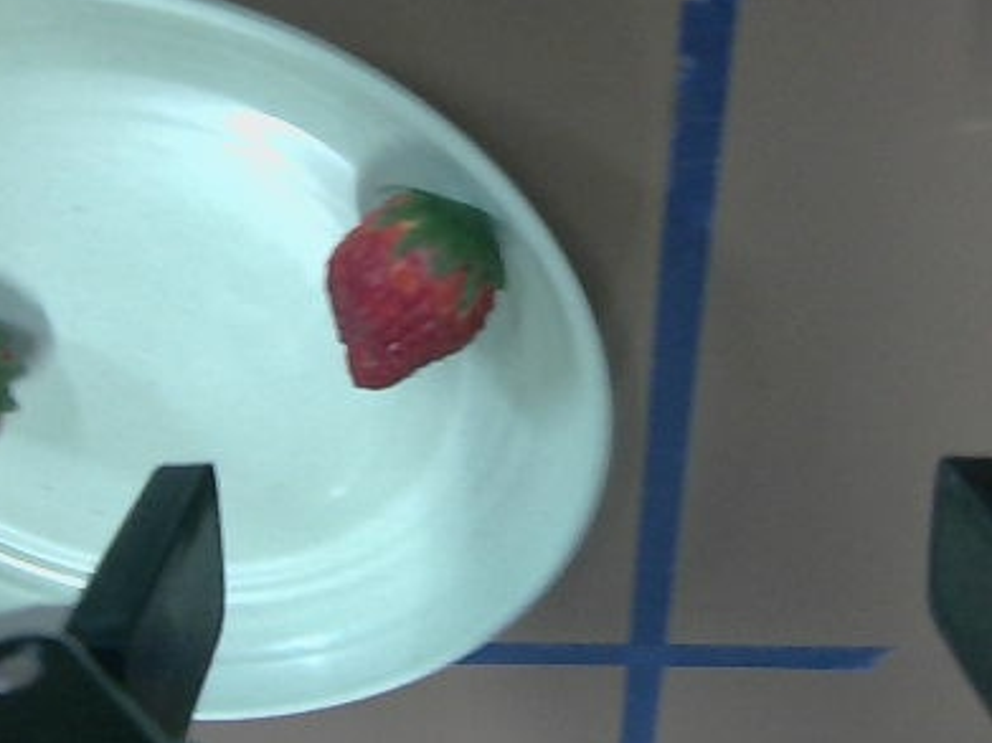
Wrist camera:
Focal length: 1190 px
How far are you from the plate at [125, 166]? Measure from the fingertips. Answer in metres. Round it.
The gap is 0.11 metres.
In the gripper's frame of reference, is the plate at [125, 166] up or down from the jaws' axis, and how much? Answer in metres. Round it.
Shift 0.03 metres up.
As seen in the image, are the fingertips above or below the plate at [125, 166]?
In the image, the fingertips are below the plate at [125, 166].
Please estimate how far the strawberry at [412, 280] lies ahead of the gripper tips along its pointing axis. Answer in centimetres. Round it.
Roughly 5 centimetres.
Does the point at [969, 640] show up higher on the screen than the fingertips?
No.
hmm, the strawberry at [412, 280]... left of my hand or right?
The strawberry at [412, 280]? left.
